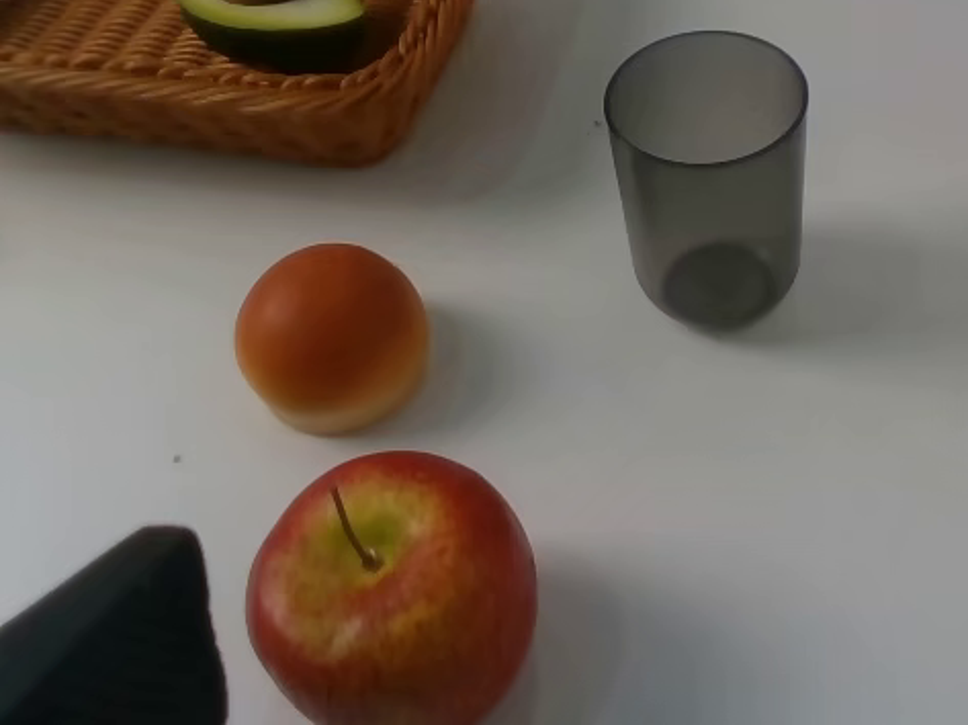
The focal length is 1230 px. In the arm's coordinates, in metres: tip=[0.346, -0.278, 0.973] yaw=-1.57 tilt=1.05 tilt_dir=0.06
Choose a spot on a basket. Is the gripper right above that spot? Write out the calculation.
Basket: at (207, 111)
Where the gripper would land: below the image
Offset right in the image: about -0.205 m
Offset up in the image: about 0.295 m
Image right, in the arm's axes = (cos(yaw), sin(yaw)) = (cos(-1.57), sin(-1.57)) = (0.001, -1.000)
Image up, in the arm's axes = (-sin(yaw), cos(yaw)) = (1.000, 0.001)
Move = offset right * image right + offset up * image up = -0.205 * (0.001, -1.000) + 0.295 * (1.000, 0.001) = (0.295, 0.205) m
New position = tip + move = (0.346, -0.278) + (0.295, 0.205) = (0.641, -0.073) m
Length of the move = sqrt(0.295^2 + 0.205^2) = 0.359 m
Lined up (within 0.02 m)? 0.359 >= 0.02, so no
